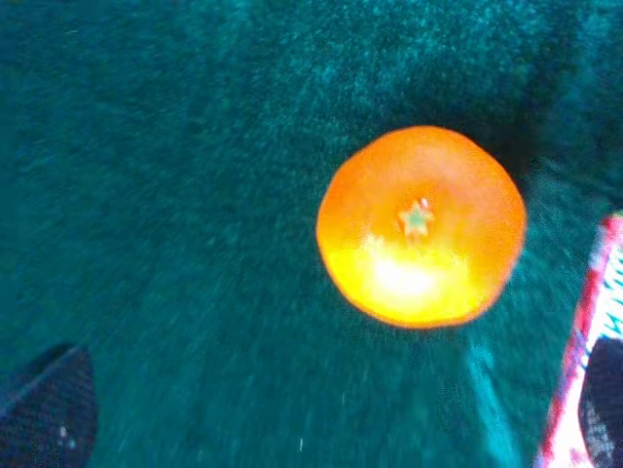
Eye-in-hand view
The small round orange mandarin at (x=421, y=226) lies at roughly 19.8 centimeters from the camera.
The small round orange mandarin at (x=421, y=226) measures 7.1 centimeters across.
